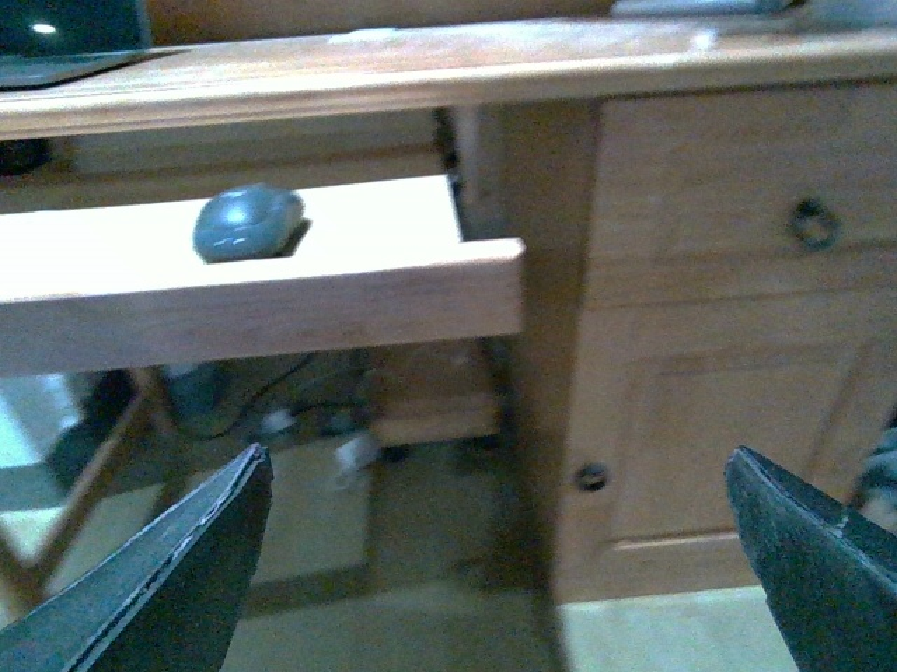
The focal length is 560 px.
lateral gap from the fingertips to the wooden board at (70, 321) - Left: 194 millimeters.
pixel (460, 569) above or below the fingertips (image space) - Below.
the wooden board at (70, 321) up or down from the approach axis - Down.
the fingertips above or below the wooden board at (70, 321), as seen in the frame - Below.
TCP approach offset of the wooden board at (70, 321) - 163 millimeters.
